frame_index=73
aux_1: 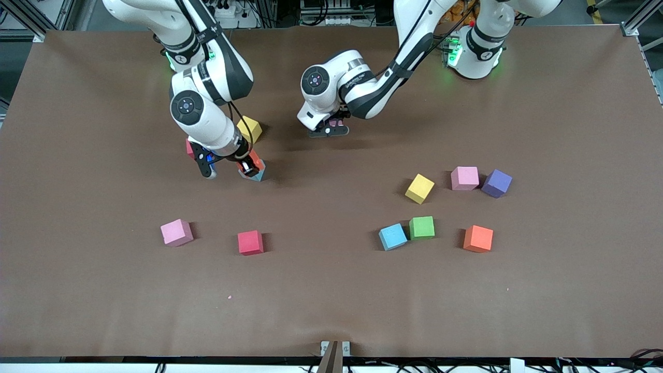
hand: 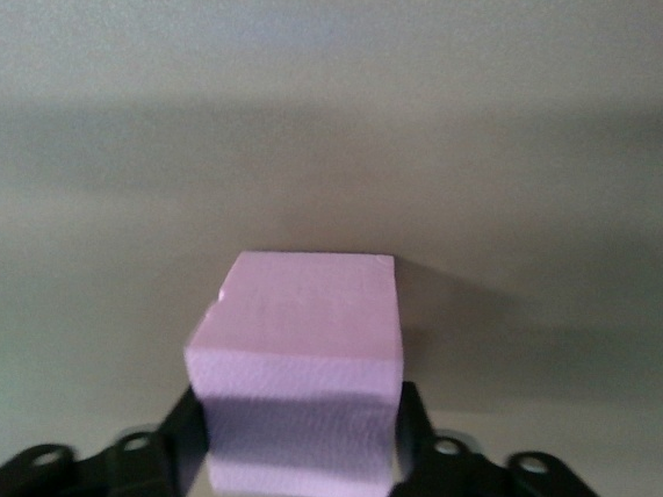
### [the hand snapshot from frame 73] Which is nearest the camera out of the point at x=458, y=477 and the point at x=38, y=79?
The point at x=458, y=477

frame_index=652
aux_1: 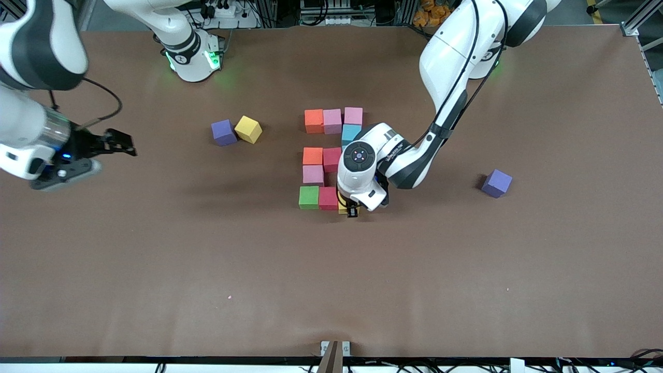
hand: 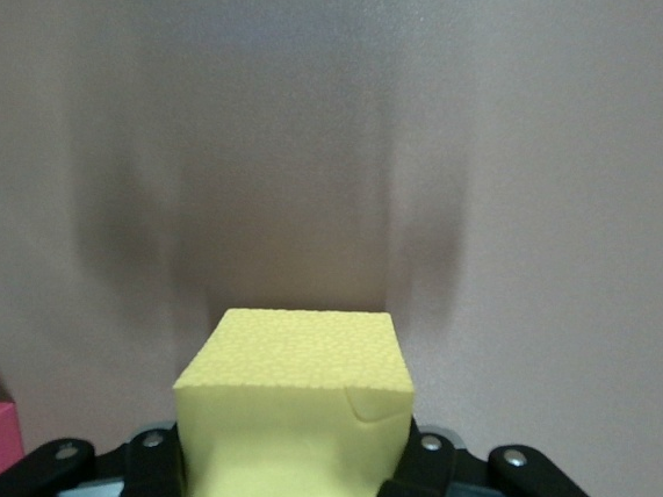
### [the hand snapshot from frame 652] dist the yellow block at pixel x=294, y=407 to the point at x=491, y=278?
0.097 m

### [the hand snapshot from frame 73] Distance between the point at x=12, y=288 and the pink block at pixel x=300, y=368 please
0.157 m

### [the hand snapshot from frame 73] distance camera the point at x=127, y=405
0.222 m

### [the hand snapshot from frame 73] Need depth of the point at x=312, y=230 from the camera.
0.170 m

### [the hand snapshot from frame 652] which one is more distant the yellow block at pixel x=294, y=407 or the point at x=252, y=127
The point at x=252, y=127

